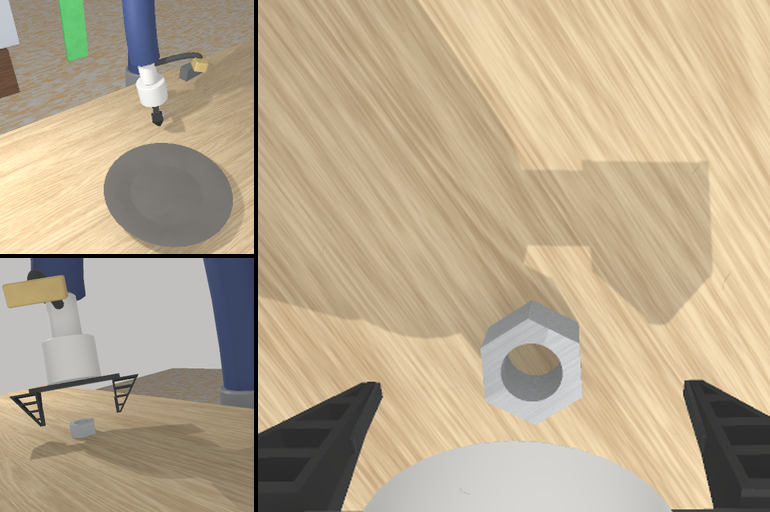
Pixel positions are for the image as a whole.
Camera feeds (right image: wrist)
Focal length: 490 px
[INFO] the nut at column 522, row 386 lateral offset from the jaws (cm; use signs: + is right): -0.4
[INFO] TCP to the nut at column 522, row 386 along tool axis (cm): 0.9
